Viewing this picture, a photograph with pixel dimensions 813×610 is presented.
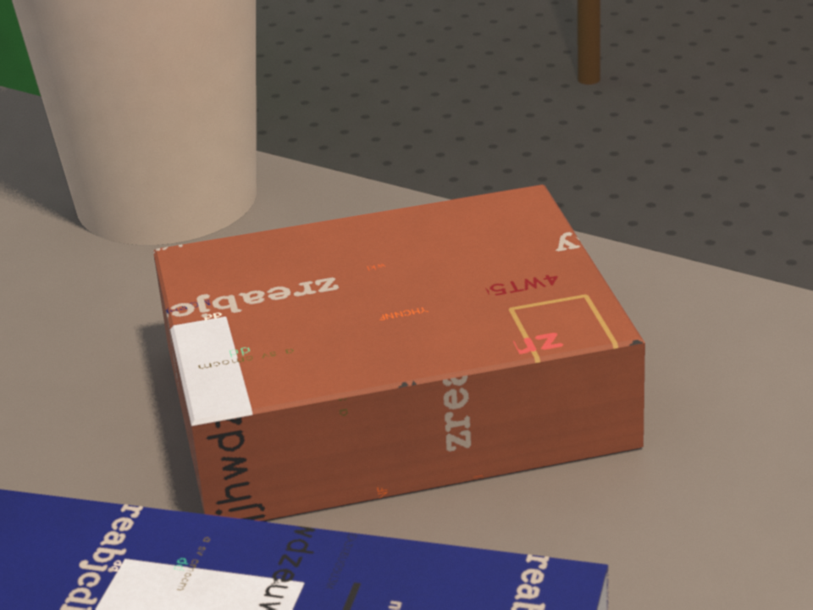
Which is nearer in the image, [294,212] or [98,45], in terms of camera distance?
[98,45]

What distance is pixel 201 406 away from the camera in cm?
35.3

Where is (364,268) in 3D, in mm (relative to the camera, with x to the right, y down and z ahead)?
(-9, -8, 394)

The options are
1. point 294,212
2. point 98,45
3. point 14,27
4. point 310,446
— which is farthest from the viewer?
point 14,27

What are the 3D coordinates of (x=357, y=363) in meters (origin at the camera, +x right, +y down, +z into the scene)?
(-0.010, 0.012, 0.363)

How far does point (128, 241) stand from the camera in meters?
0.466

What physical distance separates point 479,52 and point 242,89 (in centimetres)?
185.8

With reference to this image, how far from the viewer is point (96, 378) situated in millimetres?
414

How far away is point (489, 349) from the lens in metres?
0.364

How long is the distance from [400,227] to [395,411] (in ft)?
0.209

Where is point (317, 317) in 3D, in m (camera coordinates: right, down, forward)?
(-0.019, 0.003, 0.378)

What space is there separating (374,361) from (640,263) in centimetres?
10.5

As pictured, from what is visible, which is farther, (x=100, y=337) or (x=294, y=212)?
(x=294, y=212)

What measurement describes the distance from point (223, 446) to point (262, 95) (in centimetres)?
189.2

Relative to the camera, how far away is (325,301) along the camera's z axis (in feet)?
1.258

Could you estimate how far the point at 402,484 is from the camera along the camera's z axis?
36.8 centimetres

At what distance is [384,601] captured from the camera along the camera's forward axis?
29.8 centimetres

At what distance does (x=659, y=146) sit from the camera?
2040 mm

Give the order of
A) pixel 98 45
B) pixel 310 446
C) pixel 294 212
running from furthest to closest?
1. pixel 294 212
2. pixel 98 45
3. pixel 310 446

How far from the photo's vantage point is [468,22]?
2.370 meters

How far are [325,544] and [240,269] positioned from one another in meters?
0.102

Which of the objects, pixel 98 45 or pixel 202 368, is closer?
pixel 202 368

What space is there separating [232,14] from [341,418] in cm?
13.0
